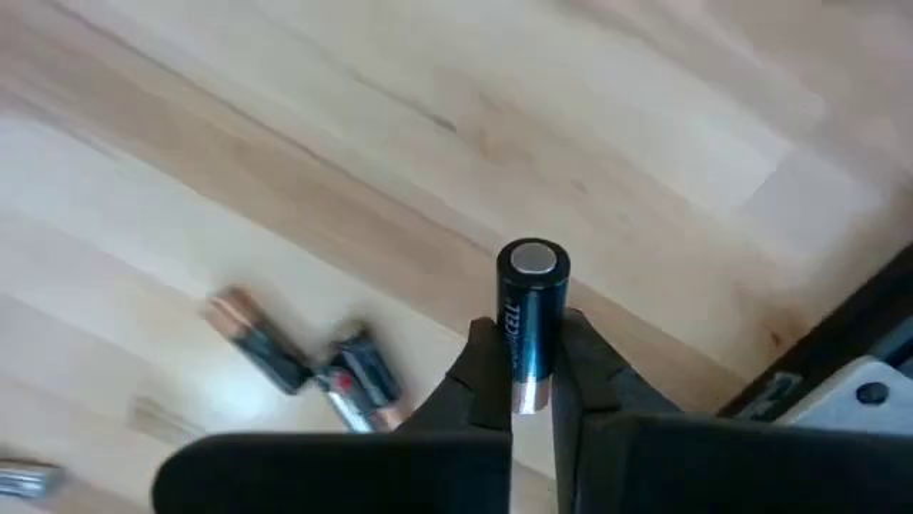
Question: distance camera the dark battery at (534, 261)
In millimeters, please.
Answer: Its depth is about 86mm.

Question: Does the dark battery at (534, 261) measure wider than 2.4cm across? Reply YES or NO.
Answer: NO

